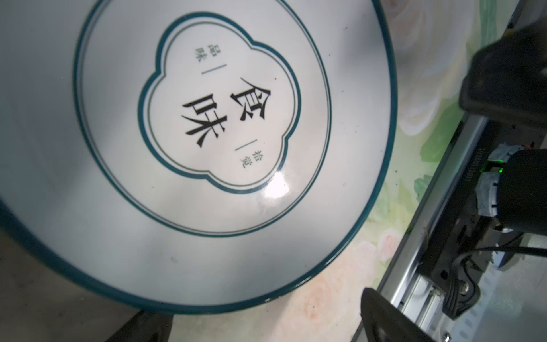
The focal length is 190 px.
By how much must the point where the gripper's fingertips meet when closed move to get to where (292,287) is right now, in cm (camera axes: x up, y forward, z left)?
(-0.1, 1.2, -1.5)

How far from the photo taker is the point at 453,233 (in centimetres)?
15.5

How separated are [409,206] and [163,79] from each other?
182 mm

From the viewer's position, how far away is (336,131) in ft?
0.365

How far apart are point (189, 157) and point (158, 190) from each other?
0.019 meters

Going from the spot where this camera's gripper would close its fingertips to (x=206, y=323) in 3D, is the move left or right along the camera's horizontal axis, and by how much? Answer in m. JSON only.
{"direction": "left", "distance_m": 0.032}

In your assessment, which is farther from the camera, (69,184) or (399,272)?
(399,272)

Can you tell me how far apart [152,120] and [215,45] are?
42 mm

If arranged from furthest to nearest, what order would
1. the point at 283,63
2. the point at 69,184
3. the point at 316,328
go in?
1. the point at 316,328
2. the point at 283,63
3. the point at 69,184

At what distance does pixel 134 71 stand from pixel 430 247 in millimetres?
224

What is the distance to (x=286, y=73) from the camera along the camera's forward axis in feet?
0.326

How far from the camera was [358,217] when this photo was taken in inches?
4.70

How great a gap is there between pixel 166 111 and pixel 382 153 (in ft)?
0.429

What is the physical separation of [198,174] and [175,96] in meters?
0.033

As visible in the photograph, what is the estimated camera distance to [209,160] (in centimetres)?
9.1

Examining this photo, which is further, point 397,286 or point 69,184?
point 397,286

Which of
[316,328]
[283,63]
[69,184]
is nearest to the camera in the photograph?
[69,184]

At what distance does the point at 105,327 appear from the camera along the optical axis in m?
0.090

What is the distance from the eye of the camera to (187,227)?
3.48 inches

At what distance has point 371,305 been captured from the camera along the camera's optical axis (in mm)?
82

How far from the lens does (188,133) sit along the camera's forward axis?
0.087 meters

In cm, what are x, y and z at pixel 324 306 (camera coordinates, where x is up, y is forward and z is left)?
(-7.7, 13.2, -4.0)

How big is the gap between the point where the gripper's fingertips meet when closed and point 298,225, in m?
0.038

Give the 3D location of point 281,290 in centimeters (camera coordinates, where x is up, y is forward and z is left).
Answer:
(-5.2, 10.3, -0.8)

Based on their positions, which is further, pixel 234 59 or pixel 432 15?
pixel 432 15

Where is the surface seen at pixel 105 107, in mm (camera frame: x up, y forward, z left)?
(29, 75, 63)

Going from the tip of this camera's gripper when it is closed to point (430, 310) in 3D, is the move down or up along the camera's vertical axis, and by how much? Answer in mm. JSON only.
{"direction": "down", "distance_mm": 48}
